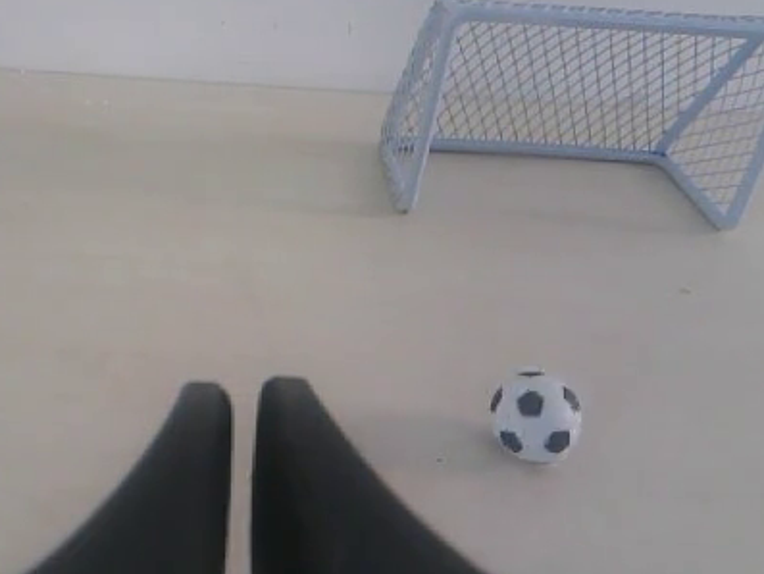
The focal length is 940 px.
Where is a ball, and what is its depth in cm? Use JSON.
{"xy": [535, 417], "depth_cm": 36.9}
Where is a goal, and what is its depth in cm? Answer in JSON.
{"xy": [599, 108], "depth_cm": 65.1}
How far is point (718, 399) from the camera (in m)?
0.429
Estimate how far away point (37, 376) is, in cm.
41.6
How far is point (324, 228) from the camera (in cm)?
53.5
